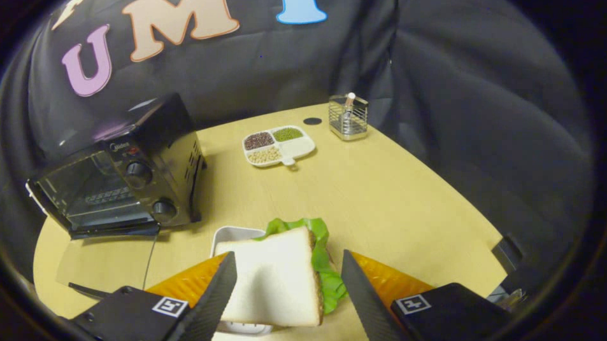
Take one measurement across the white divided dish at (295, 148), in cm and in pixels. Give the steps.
True span ≈ 15.5 cm
Edge pixels: (244, 155), (311, 139)
Apparent span = √((311 − 244)² + (155 − 139)²) = 69 px
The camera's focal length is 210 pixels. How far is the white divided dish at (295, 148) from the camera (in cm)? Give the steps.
Depth = focal length × true span ÷ apparent span = 210 × 15.5 ÷ 69 = 47.2 cm
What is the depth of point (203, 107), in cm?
62.9
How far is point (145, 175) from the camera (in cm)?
21.4
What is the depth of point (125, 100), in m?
0.51
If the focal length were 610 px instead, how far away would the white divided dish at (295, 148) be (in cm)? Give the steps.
Depth = focal length × true span ÷ apparent span = 610 × 15.5 ÷ 69 = 137.0 cm
